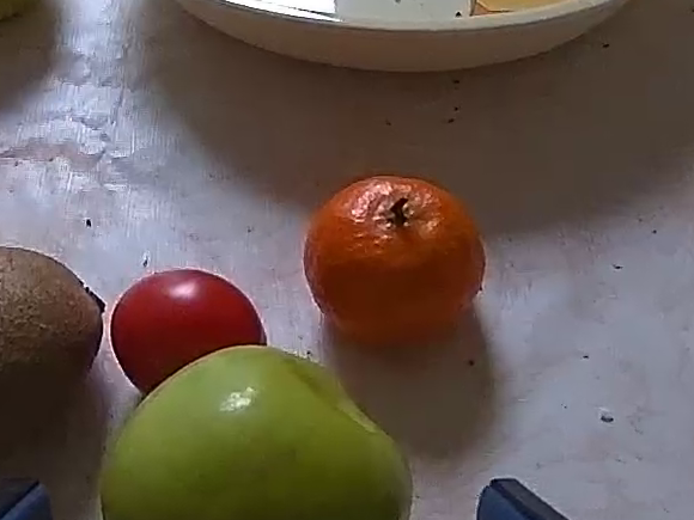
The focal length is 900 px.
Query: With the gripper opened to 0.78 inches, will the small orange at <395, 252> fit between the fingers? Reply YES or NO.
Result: NO.
